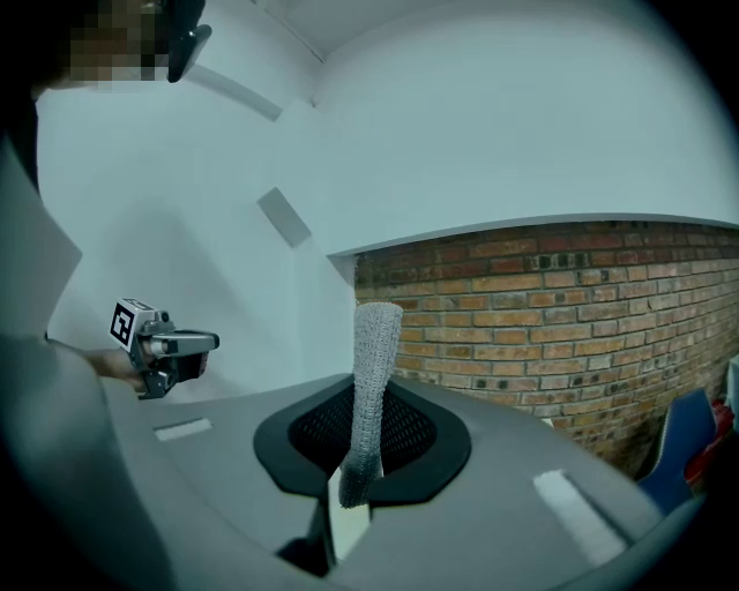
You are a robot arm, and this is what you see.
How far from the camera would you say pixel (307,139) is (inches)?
about 24.4 in
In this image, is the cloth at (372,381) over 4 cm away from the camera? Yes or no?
yes
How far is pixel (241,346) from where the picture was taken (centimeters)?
about 48.9 cm
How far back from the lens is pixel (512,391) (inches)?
about 18.1 in
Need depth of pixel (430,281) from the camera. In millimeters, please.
about 614 mm
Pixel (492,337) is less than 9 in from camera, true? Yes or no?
no
